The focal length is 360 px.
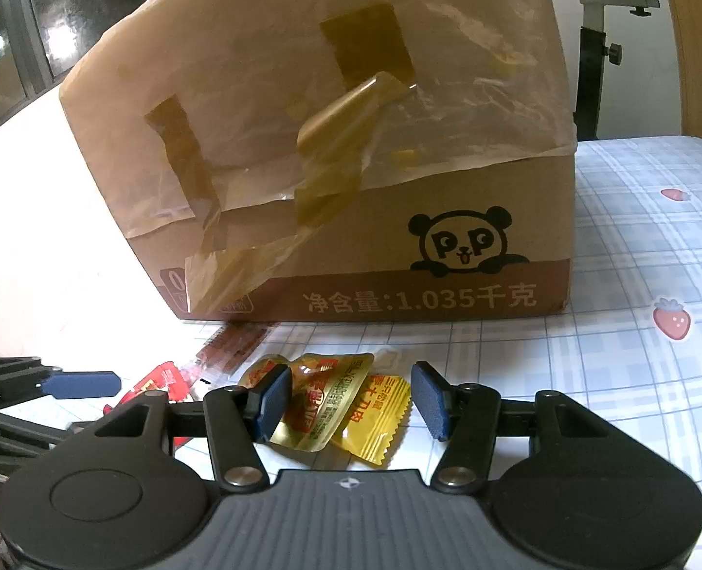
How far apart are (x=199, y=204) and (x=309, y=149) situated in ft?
0.34

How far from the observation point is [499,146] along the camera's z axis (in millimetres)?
129

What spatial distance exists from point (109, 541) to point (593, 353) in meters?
0.19

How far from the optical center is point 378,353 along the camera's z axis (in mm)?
197

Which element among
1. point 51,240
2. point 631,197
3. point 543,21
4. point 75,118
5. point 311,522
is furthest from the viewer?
point 51,240

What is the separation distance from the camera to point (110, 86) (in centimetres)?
15.5

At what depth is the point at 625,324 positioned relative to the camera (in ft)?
0.49

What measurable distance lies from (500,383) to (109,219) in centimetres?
115.3

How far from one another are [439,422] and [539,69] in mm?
128

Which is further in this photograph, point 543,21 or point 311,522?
point 543,21

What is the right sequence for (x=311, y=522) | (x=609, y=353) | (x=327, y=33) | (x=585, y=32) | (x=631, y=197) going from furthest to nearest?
(x=585, y=32)
(x=631, y=197)
(x=609, y=353)
(x=327, y=33)
(x=311, y=522)

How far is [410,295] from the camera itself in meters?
0.20

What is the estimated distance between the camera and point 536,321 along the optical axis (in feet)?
0.58

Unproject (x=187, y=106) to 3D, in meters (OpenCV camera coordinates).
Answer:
(-0.083, -0.090, 0.154)

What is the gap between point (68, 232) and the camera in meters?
0.85

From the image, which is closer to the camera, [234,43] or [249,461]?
[249,461]

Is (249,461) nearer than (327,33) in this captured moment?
Yes

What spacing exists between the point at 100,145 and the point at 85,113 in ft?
0.09

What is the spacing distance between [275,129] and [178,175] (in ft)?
0.24

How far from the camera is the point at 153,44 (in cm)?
13.3

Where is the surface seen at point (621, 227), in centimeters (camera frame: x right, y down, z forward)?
(19.5, -4.1, 20.7)

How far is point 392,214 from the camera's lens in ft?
0.55

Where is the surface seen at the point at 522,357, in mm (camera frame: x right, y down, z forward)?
(84, 36, 162)
